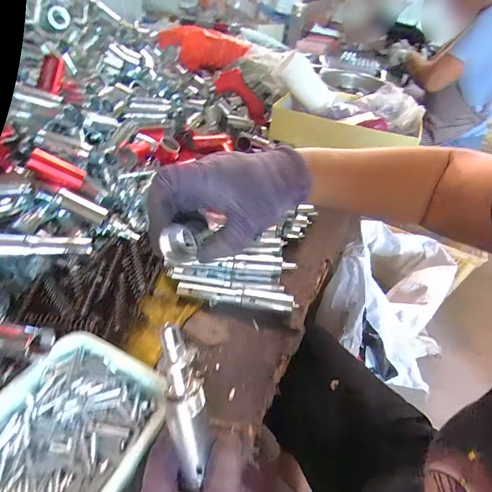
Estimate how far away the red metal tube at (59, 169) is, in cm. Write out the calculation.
Edges: (28, 158), (82, 184)
Physical span ≈ 7.8 cm
Span in the image = √((82 − 28)² + (184 − 158)²) = 60 px
Focal length ≈ 310 px
Distance = focal length × physical span / span in the image = 310 × 7.8 / 60 = 40.3 cm
